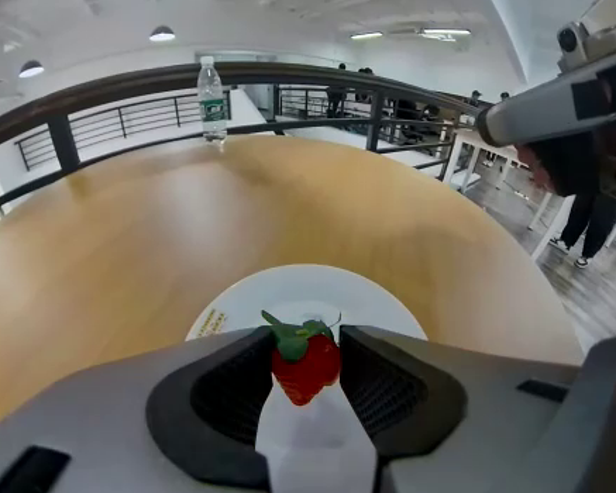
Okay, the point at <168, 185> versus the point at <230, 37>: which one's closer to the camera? the point at <168, 185>
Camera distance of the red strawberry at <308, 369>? 95 mm
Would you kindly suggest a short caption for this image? Robot gripper holding a strawberry over a plate
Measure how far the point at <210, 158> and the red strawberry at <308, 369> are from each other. 449 mm
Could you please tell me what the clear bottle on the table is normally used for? Holding drinking water
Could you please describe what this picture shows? A gripper holds a red strawberry with green leaves above a white plate on a wooden table, with a clear bottle near the far edge and a railing behind it.
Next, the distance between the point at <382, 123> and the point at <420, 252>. 1130 mm
